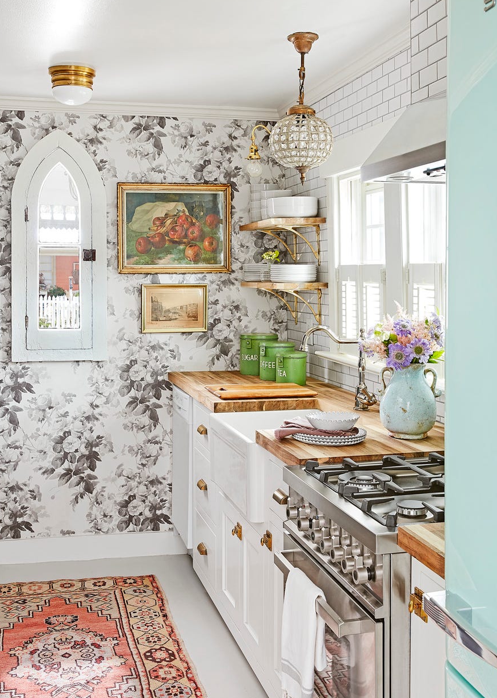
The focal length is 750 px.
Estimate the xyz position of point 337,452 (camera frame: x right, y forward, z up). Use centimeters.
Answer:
(28, 234, -32)

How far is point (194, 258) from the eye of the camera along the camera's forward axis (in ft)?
14.8

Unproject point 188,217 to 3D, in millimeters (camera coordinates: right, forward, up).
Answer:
(-355, 4473, 780)

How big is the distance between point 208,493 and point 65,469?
3.91ft

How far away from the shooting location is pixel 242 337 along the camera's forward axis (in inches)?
171

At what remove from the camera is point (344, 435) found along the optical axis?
2.50 metres

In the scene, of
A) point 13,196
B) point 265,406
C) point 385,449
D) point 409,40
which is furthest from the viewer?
point 13,196

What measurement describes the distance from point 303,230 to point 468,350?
11.1 feet

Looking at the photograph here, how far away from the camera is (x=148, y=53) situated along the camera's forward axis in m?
3.33

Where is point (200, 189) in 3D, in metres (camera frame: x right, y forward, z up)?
(-0.28, 4.46, 0.95)

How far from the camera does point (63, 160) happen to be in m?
4.27

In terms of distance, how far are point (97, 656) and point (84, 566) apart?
3.79 ft

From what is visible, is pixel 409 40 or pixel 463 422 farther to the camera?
pixel 409 40

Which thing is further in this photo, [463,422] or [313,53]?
[313,53]

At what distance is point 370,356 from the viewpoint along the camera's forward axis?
262cm

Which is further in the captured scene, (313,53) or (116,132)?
(116,132)

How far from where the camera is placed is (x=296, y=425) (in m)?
2.59

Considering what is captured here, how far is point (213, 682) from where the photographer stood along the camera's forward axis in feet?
9.75

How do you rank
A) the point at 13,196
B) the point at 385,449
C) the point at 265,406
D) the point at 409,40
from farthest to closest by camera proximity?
the point at 13,196, the point at 265,406, the point at 409,40, the point at 385,449

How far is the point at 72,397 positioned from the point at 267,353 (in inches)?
47.3

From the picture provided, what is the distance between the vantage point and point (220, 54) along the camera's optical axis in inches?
132

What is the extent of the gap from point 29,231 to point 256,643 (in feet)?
8.51

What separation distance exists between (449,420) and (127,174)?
3.63m
